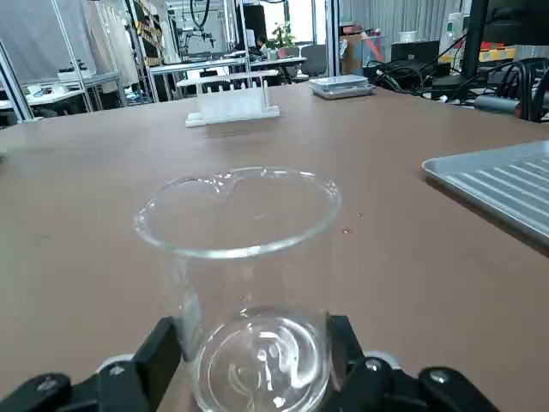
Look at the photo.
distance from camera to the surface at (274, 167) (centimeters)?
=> around 45.6 centimeters
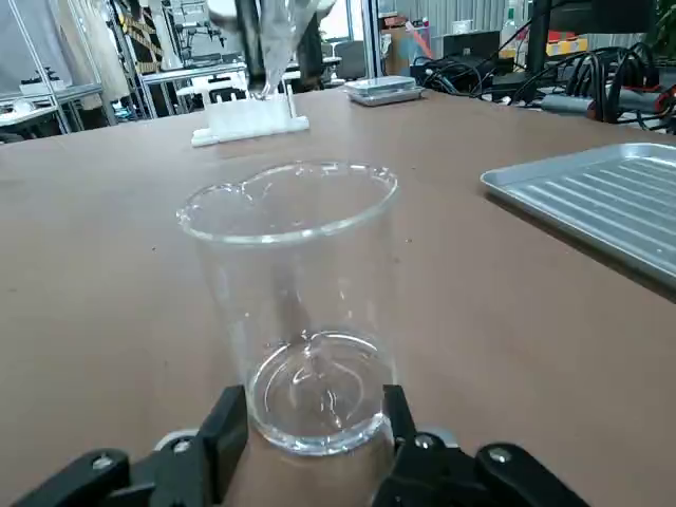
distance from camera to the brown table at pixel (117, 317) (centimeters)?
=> around 27.1 centimeters
